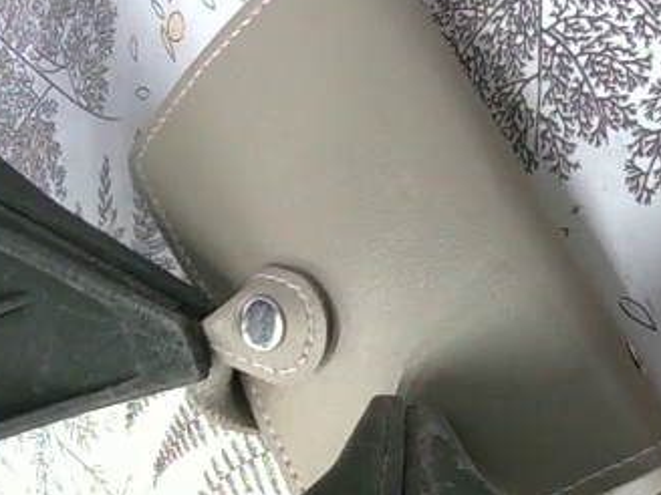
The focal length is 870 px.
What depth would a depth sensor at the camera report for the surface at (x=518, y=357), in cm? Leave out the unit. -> 13.5
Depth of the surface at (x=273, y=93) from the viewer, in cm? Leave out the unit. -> 16.2
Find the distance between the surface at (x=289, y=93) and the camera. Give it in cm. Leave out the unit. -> 16.0
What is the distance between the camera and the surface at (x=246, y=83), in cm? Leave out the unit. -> 16.5
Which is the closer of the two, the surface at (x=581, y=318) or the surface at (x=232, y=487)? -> surface at (x=581, y=318)
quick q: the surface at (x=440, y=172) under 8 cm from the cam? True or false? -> false
